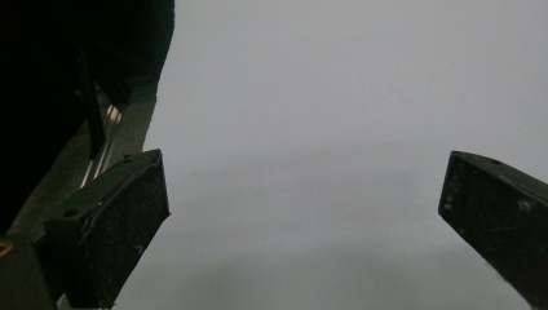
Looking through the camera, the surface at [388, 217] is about 5.5 in away.
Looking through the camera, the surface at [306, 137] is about 7.0 in away.
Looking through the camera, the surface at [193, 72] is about 9.3 in away.
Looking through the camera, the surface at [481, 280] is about 4.6 in away.
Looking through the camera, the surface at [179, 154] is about 7.2 in away.
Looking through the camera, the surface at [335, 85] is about 8.0 in away.
